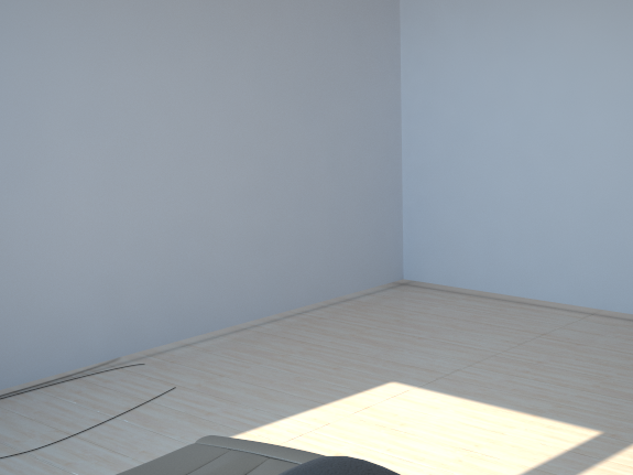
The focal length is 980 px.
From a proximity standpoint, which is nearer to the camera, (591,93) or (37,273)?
(37,273)

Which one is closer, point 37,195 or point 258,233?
point 37,195

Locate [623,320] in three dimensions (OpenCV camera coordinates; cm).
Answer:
(199, 53, 620)

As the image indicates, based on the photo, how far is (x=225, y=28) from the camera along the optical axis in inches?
234

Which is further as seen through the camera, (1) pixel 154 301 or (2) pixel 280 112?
(2) pixel 280 112

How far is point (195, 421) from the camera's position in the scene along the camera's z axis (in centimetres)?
465

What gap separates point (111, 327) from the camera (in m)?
5.56

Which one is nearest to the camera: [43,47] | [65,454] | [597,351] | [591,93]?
[65,454]

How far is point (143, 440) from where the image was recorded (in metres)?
4.44

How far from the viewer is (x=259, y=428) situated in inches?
178

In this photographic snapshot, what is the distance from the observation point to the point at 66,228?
5290 mm

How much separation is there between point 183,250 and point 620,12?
3.06 metres

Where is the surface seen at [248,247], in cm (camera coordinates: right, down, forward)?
(-43, 6, 625)

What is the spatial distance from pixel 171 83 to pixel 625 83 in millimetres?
2788

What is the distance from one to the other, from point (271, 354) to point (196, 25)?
6.47 ft

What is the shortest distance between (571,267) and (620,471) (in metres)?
2.70

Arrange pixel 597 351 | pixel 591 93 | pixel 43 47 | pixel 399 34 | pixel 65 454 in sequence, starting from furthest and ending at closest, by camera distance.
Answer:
pixel 399 34 > pixel 591 93 > pixel 597 351 > pixel 43 47 > pixel 65 454

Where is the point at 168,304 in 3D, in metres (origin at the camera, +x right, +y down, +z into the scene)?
(-0.87, 0.40, 5.84)

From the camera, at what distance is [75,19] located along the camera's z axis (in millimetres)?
5206

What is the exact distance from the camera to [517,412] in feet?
15.1

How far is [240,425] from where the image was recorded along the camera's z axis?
457 centimetres

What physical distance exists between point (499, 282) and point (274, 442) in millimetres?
2971

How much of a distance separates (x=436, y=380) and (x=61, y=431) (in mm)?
1879
